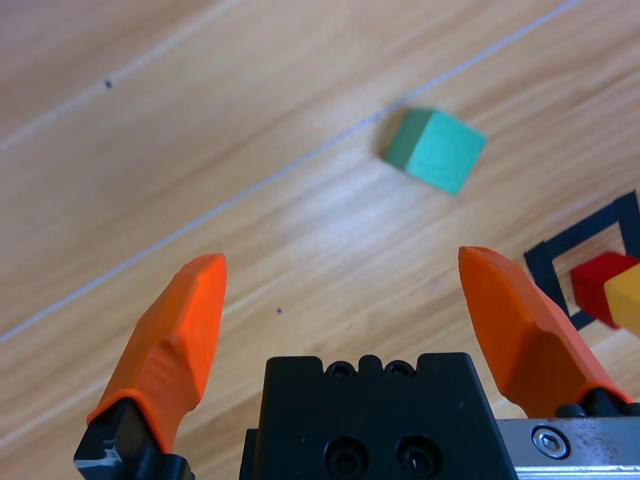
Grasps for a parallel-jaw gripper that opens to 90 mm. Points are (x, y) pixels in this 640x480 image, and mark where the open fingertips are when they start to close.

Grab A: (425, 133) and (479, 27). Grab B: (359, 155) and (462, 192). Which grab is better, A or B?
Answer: B

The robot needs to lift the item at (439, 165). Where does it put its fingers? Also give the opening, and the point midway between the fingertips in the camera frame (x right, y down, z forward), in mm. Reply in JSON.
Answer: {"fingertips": [[403, 196], [448, 97]], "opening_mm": 70, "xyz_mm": [71, -63, 263]}

